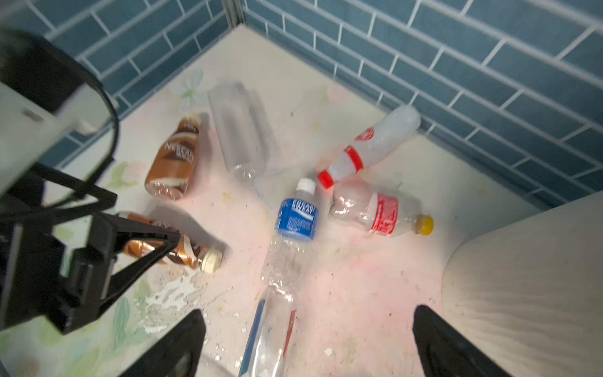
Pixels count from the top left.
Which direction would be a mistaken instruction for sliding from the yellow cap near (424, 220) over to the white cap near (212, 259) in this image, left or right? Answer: Right.
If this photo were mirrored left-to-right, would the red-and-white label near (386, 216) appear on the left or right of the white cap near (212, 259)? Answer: Left.
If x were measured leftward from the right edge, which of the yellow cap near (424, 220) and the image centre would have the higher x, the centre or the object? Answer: The centre.
